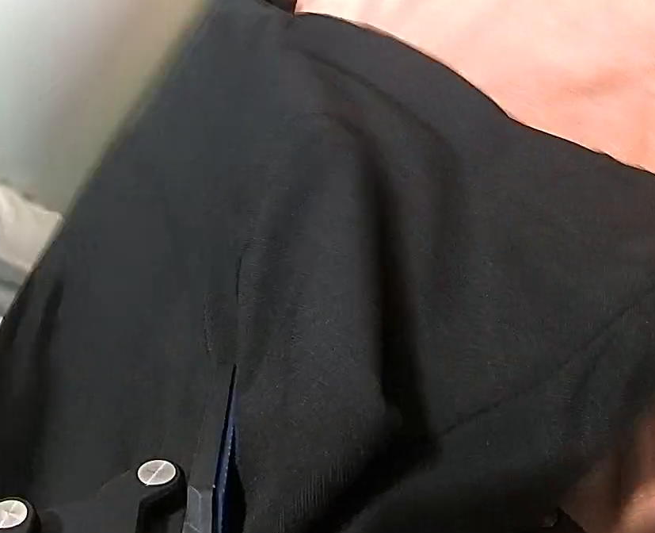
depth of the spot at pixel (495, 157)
The spot at pixel (495, 157) sits about 0.141m away.
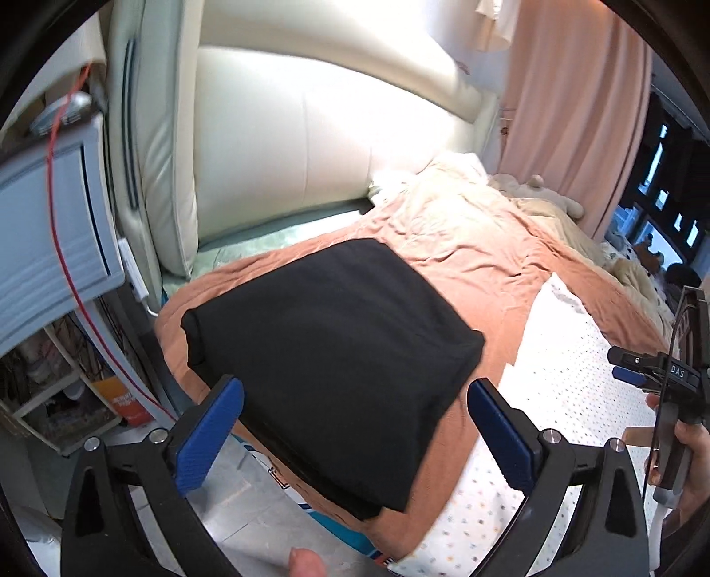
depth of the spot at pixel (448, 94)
The spot at pixel (448, 94) sits about 0.817m away.
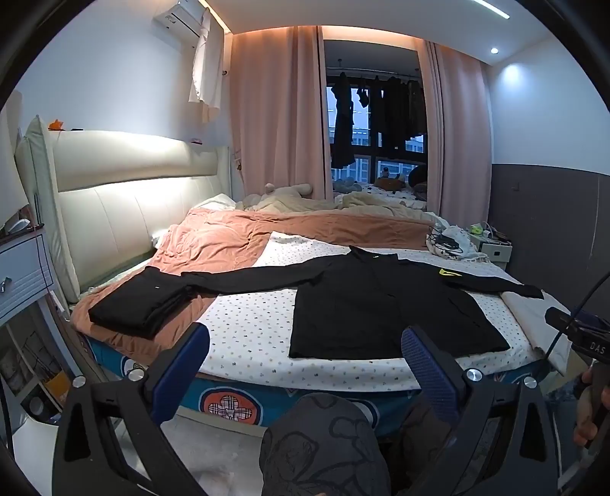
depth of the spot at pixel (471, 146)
The spot at pixel (471, 146) sits about 1.540m away.
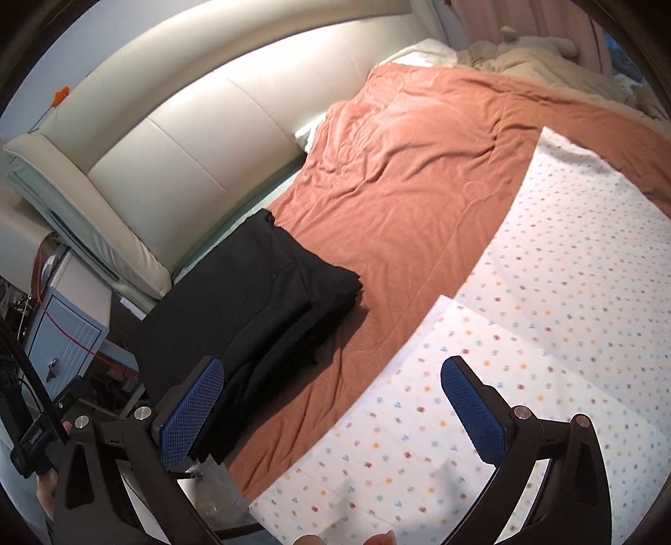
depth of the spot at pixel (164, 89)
The spot at pixel (164, 89) sits about 0.398m away.
